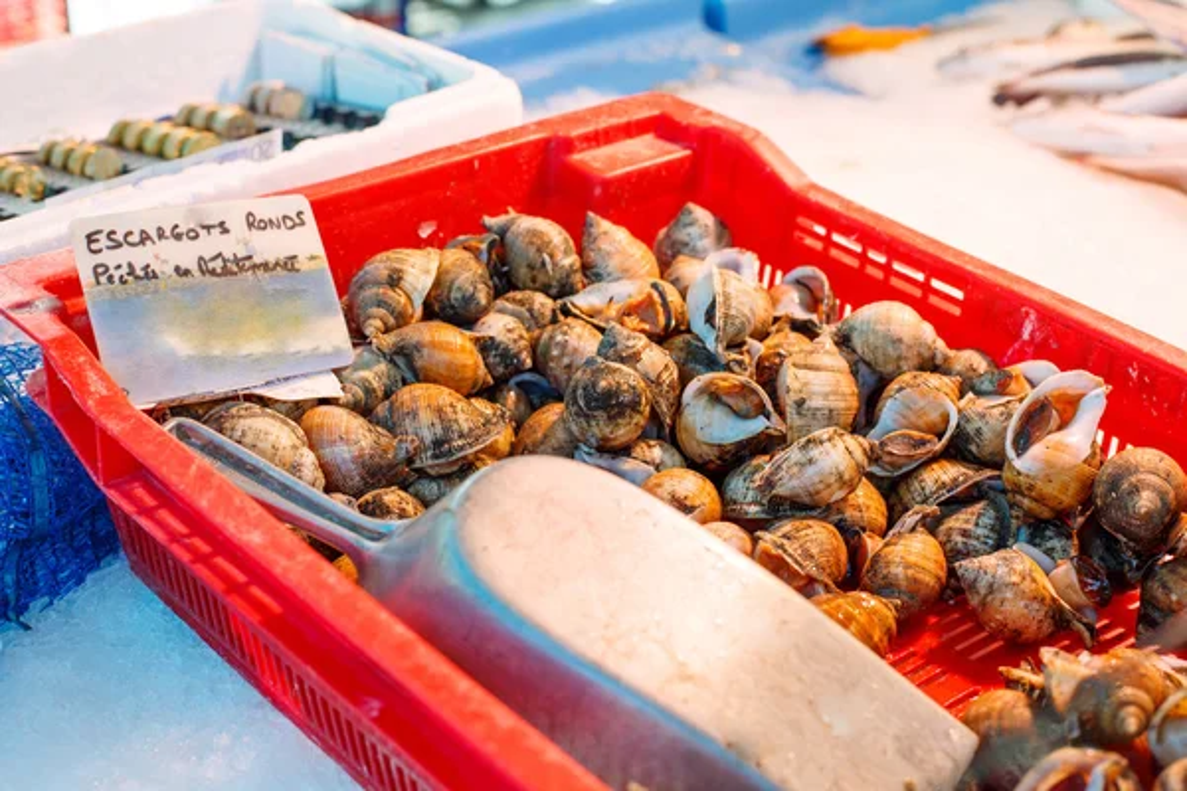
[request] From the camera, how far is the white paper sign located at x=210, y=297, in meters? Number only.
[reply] 0.628
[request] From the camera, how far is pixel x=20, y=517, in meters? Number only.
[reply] 0.580
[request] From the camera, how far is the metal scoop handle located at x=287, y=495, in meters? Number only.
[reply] 0.548
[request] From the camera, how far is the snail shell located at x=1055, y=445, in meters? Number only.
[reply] 0.593
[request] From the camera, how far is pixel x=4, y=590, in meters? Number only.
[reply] 0.578
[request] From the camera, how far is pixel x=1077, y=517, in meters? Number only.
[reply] 0.604
